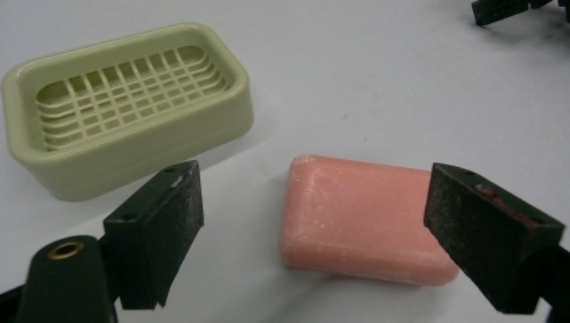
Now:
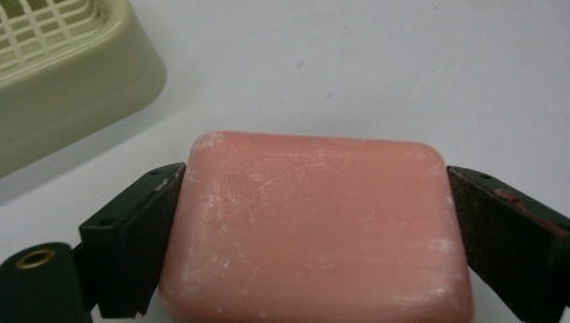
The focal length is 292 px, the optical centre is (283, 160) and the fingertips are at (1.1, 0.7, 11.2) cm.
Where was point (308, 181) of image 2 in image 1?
[365, 186]
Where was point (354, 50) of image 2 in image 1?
[381, 110]
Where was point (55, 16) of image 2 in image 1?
[191, 81]
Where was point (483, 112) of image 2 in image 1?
[469, 158]
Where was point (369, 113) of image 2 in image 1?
[392, 153]
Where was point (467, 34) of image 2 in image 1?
[459, 104]
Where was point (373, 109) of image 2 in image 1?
[395, 150]
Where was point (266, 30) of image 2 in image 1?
[321, 91]
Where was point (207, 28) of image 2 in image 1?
[280, 87]
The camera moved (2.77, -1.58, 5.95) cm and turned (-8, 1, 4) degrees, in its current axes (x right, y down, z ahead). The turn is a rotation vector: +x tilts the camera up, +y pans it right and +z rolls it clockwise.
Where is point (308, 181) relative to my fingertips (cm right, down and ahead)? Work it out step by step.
In image 1: (365, 186)
Lens distortion: small
Corrected for the turn = (365, 186) rotated by (8, -1, -4) degrees = (360, 140)
Shift in x = 360 - 308 = 52 px
Pixels from centre = 360 - 283 = 77 px
Depth = (focal length * move right - pixels from centre * move ahead) / shift = (292 * 2.77 - 77 * 5.95) / 52 = (808.84 - 458.15) / 52 = 350.69 / 52 = 6.7 cm
Right of the camera = (x - centre x) * depth / focal length = (308 - 283) * 6.7 / 292 = 0.6 cm
Down from the camera = (y - centre y) * depth / focal length = (181 - 160) * 6.7 / 292 = 0.5 cm
From the fingertips = (right, down, depth) - fingertips = (0.6, 0.5, 6.7) - (1.1, 0.7, 11.2) = (-0.5, -0.2, -4.5) cm
Would the fingertips close on that exact spot? maybe
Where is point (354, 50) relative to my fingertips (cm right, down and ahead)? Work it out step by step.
In image 1: (381, 110)
Lens distortion: small
Corrected for the turn = (381, 110) rotated by (8, -1, -4) degrees = (374, 60)
Shift in x = 374 - 354 = 20 px
Pixels from centre = 374 - 283 = 91 px
Depth = (focal length * move right - pixels from centre * move ahead) / shift = (292 * 2.77 - 91 * 5.95) / 20 = (808.84 - 541.45) / 20 = 267.39 / 20 = 13.4 cm
Right of the camera = (x - centre x) * depth / focal length = (354 - 283) * 13.4 / 292 = 3.3 cm
Down from the camera = (y - centre y) * depth / focal length = (50 - 160) * 13.4 / 292 = -5.0 cm
From the fingertips = (right, down, depth) - fingertips = (3.3, -5.0, 13.4) - (1.1, 0.7, 11.2) = (2.2, -5.7, 2.2) cm
Would the fingertips close on that exact spot? no
